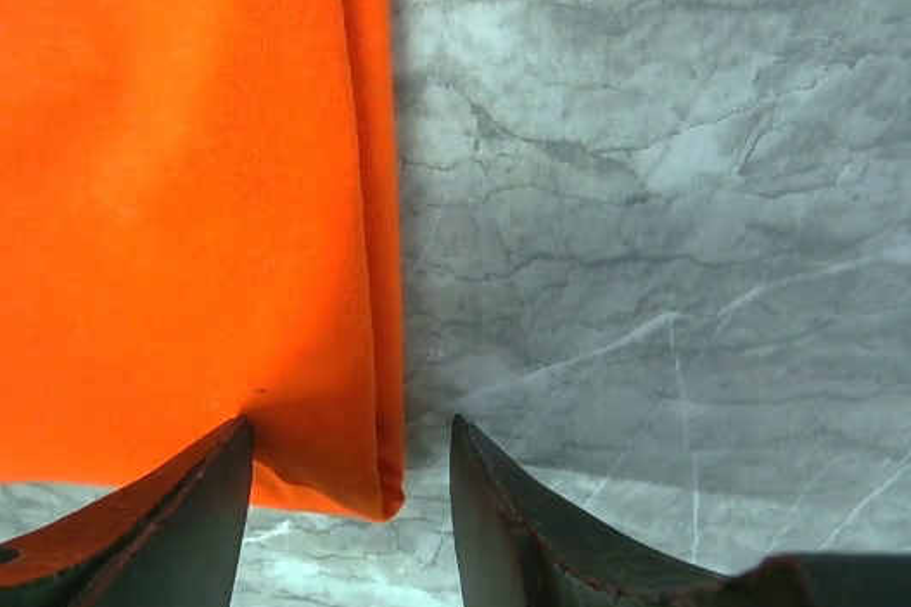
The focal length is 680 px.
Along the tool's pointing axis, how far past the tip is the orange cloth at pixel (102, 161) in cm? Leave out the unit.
2.9

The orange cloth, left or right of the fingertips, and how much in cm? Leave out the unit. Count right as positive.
-4.6

